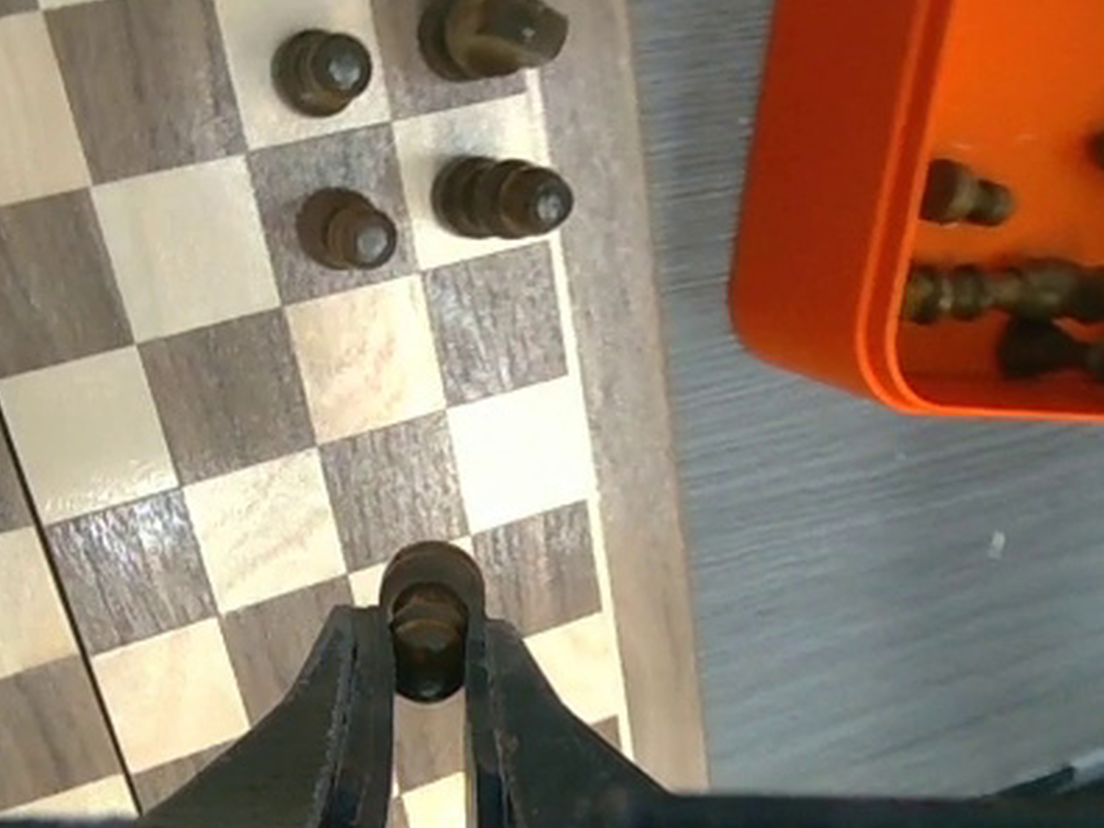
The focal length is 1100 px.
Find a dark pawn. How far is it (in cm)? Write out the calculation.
Location: (514, 199)
Edge pixels: (503, 163), (503, 238)
Apparent size = 238 - 163 = 75 px
Physical size ≈ 1.4 cm
Depth = focal length * physical size / apparent size = 1100 * 1.4 / 75 = 20.5 cm
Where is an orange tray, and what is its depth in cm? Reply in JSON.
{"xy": [996, 1], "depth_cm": 27.9}
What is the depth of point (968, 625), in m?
0.35
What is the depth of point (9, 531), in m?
0.22
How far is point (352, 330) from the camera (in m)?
0.23
